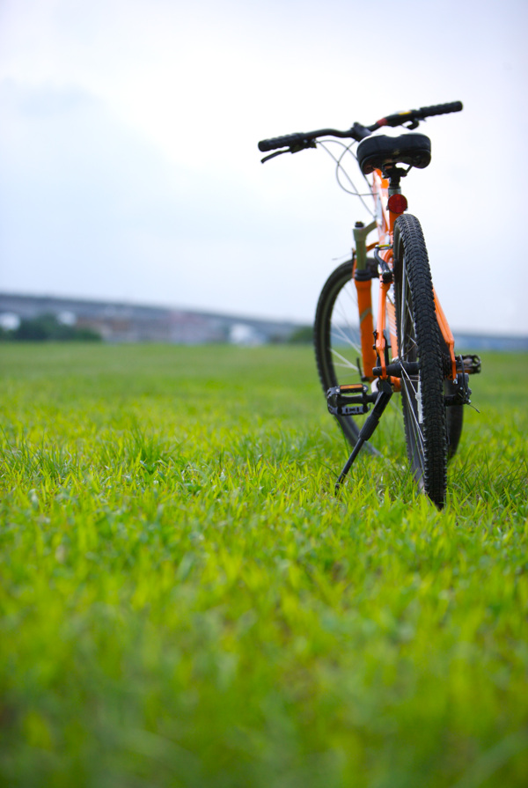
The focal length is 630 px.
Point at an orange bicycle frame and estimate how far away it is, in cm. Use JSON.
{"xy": [385, 304], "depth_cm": 162.9}
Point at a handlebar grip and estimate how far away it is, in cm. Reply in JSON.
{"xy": [281, 142], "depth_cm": 169.8}
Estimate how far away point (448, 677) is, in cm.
82.4
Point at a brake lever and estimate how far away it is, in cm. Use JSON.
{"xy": [291, 150], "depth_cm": 176.6}
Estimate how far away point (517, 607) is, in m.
0.970
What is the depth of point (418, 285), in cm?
134.5
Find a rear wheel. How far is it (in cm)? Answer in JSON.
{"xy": [426, 355], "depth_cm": 130.0}
